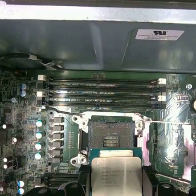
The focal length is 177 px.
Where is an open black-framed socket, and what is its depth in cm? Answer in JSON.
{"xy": [110, 137], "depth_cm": 22.8}
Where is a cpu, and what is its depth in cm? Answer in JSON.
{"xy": [116, 177], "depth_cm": 14.4}
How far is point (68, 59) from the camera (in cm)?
20.3
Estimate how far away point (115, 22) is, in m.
0.086
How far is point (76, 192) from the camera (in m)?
0.099
